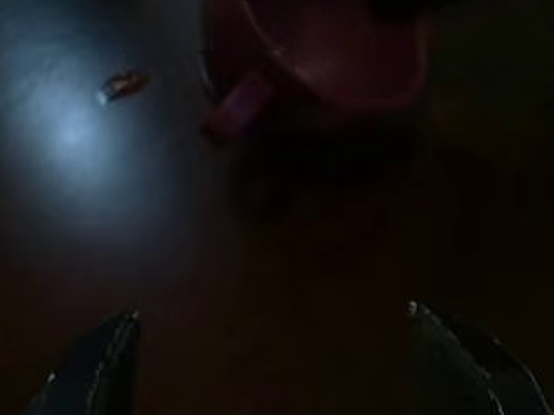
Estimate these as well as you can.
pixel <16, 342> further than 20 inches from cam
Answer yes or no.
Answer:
no
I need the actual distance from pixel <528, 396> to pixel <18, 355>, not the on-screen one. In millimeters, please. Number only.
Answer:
197
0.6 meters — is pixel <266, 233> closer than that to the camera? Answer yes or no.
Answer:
yes
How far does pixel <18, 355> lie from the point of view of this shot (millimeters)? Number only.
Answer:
237
